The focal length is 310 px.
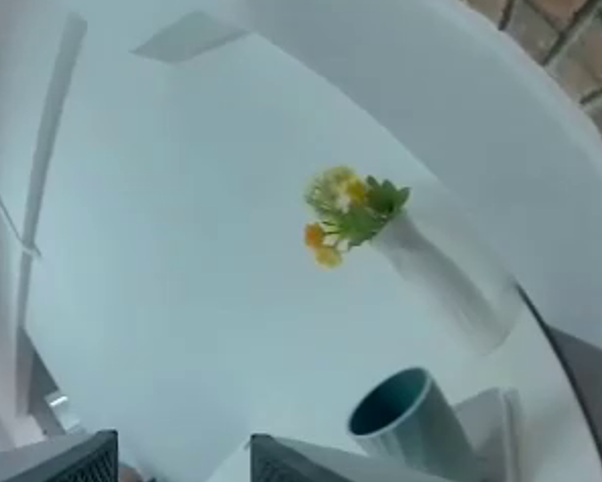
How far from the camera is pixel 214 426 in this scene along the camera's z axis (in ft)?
3.02

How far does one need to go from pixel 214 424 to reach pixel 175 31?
113.4 cm

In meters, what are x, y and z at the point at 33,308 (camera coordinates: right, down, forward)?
(-1.697, 0.419, 1.440)

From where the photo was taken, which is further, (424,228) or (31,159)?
(31,159)

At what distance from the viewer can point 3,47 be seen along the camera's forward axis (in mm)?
903

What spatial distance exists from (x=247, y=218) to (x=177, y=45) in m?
0.43

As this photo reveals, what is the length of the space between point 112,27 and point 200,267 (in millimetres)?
652

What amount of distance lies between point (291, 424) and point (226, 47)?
96.1 centimetres

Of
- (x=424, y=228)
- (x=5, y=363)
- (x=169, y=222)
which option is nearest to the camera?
(x=424, y=228)

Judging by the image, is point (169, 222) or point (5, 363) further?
point (5, 363)

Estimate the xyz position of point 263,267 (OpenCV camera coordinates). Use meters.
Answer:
(-0.086, 0.061, 0.721)

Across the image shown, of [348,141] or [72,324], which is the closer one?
[348,141]

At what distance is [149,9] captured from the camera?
51.0 centimetres

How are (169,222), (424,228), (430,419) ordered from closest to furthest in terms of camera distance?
(430,419)
(424,228)
(169,222)

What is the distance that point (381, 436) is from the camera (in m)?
0.22

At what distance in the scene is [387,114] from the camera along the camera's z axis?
1.401 ft

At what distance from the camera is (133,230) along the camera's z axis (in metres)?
0.88

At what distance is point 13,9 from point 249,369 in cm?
181.3

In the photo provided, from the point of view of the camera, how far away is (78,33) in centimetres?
77.1

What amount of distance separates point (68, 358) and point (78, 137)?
1315 mm

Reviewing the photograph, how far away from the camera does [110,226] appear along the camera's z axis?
0.92 metres

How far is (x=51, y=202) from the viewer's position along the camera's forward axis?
105.3 cm

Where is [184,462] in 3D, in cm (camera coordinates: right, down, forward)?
(-44.2, 96.8, 106.3)
